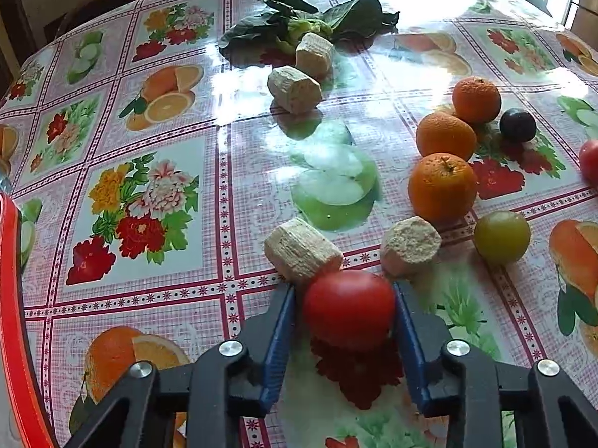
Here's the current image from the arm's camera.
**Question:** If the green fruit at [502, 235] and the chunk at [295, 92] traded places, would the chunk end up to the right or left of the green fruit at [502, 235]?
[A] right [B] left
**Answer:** [A]

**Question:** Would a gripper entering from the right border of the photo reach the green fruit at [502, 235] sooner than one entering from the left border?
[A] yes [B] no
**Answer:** [A]

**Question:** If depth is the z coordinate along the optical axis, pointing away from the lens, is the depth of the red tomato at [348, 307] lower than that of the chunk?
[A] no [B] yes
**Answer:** [B]

